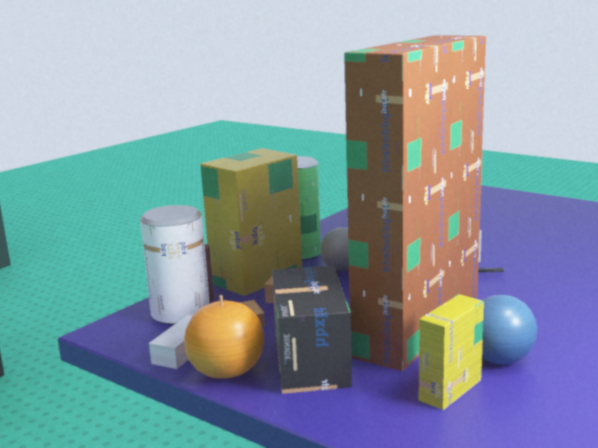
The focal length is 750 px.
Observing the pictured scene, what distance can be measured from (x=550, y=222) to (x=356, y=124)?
0.56 metres

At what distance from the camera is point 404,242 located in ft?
2.22

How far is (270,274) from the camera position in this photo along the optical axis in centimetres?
93.1

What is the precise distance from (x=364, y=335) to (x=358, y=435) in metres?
0.13

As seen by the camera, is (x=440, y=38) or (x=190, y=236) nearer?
(x=440, y=38)

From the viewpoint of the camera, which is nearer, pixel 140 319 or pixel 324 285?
pixel 324 285

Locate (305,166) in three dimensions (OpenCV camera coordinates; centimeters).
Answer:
(0.9, -7.4, 96.8)

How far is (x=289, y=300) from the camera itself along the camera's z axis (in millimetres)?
700

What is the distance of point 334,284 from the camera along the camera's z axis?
2.400 ft

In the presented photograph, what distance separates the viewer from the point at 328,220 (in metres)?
1.17

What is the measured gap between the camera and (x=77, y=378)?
2.57 meters

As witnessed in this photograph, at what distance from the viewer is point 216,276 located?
934 millimetres

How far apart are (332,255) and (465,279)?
185 mm

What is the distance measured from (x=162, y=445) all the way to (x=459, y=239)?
1617 mm

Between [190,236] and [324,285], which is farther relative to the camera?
[190,236]

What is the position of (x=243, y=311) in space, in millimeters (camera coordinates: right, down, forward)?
(-52, 83, 709)

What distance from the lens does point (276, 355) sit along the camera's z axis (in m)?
0.76

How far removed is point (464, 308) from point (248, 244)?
319 mm

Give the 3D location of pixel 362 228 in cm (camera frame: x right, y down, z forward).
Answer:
(5.9, 0.5, 69.5)

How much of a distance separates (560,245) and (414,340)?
39.5 cm

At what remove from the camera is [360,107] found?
0.66m
